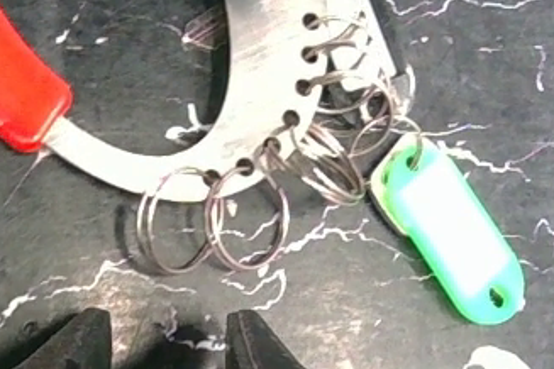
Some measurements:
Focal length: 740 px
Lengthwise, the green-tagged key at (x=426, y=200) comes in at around 5.0 cm.
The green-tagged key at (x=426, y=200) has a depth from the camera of 17.4 cm.
